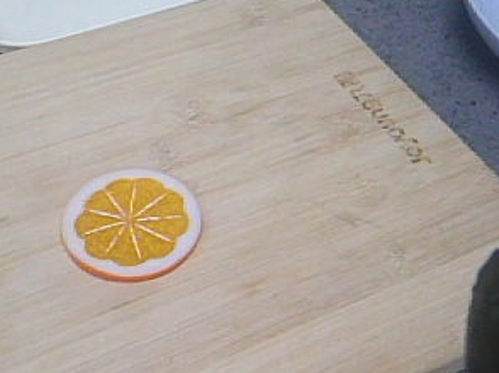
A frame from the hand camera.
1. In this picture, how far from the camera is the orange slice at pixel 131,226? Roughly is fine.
approximately 0.34 meters
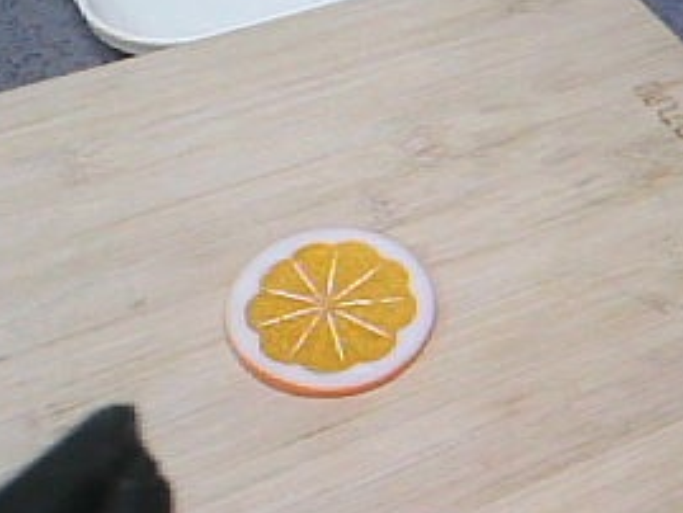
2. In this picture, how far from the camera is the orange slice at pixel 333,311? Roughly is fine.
approximately 0.34 meters
